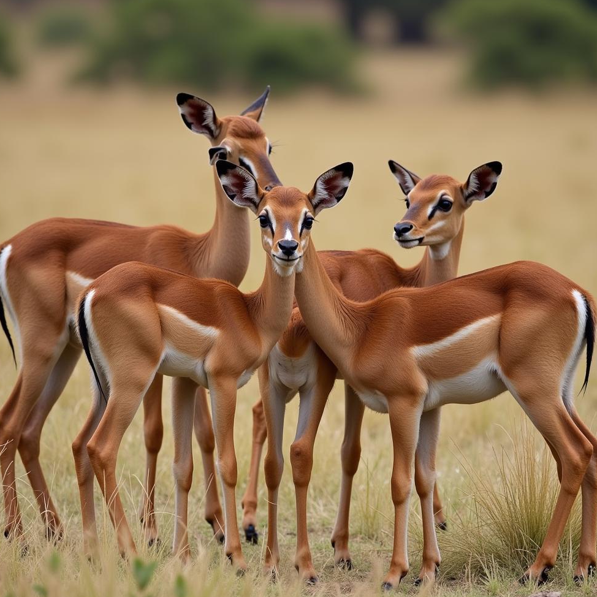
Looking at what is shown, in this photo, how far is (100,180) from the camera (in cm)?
3930

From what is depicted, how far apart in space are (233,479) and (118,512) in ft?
2.23

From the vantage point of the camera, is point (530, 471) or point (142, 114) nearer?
point (530, 471)

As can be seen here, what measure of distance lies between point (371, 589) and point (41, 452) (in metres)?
5.08

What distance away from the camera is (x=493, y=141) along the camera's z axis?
1847 inches

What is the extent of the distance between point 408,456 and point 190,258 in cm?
282

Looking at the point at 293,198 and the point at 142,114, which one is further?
the point at 142,114

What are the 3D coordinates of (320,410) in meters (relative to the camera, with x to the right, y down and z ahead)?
(0.13, 0.64, 11.14)

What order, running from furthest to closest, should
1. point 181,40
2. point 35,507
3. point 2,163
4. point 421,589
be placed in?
point 181,40 → point 2,163 → point 35,507 → point 421,589

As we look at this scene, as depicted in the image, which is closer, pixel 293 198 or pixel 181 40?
pixel 293 198

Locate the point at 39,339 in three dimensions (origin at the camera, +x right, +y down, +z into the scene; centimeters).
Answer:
(-158, 25, 1205)

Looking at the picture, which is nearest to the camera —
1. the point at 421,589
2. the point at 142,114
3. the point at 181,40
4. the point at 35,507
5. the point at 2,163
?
the point at 421,589

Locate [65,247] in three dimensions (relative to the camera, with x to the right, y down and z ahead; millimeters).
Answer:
(-1474, -324, 12498)

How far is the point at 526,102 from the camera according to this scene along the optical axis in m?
64.6

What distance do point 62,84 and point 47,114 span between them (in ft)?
49.2

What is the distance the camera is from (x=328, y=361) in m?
11.3

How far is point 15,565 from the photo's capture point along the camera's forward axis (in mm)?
9585

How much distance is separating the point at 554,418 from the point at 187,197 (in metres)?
25.3

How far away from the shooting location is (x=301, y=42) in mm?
78244

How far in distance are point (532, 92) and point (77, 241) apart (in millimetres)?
58860

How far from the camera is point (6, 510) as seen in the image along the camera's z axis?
1200cm

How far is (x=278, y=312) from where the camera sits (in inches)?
422

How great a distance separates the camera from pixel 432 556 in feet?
35.5
